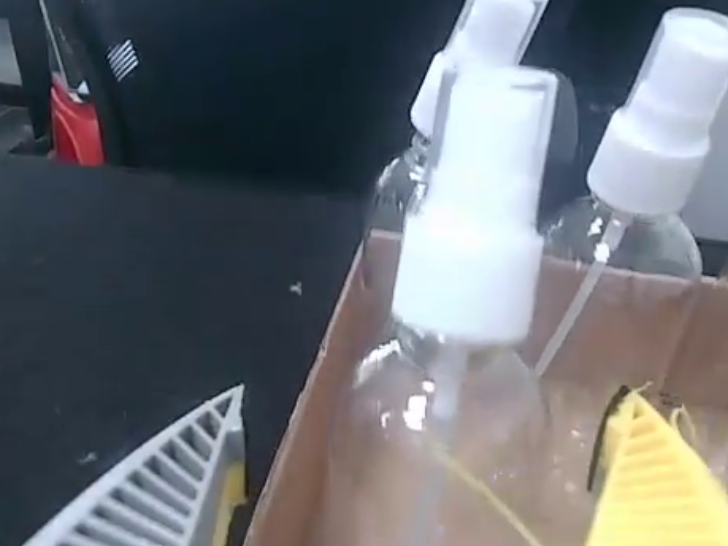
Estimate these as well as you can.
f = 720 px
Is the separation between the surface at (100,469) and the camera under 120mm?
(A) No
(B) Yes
(A) No
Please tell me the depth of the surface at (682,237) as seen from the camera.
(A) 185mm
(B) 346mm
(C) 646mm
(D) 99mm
(A) 185mm
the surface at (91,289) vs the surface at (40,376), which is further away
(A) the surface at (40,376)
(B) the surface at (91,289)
(B) the surface at (91,289)
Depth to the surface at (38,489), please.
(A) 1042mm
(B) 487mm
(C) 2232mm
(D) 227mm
(D) 227mm
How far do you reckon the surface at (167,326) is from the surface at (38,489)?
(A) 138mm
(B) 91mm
(B) 91mm
